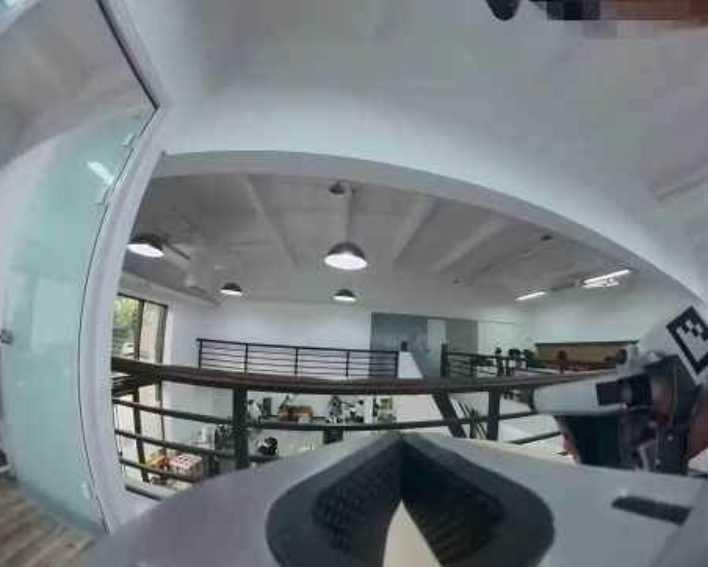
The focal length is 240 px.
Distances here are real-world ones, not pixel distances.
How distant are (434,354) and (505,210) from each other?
642.0 centimetres

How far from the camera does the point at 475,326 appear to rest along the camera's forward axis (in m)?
7.232

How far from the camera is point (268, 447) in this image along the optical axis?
16.240 ft

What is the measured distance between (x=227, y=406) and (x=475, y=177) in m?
8.914

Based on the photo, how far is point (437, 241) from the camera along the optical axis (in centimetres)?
546.2

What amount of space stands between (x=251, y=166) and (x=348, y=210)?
3217 millimetres

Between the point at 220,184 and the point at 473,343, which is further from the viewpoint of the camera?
the point at 473,343

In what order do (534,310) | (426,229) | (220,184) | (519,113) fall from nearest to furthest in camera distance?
(519,113) < (220,184) < (426,229) < (534,310)

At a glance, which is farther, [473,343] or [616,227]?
[473,343]

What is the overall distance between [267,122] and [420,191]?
3.373 ft

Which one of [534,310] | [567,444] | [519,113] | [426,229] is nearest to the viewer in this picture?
[567,444]

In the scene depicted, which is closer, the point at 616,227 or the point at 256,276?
the point at 616,227

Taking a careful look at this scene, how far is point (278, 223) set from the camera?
5.081m

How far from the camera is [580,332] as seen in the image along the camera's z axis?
516.9 cm

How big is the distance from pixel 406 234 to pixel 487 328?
183.59 inches

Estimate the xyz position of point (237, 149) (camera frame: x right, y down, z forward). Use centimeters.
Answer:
(-66.8, -75.6, 125.3)

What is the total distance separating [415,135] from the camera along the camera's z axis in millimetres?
1370

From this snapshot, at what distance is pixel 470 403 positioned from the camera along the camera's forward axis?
204.69 inches

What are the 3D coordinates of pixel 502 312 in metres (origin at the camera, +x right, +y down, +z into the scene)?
(5.193, 0.914, 7.252)

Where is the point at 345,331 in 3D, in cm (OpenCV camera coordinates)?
(-28.2, 142.1, 703.6)

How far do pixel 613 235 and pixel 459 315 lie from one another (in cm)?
609.9

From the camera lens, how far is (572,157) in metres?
1.553

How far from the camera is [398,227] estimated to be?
17.244 ft
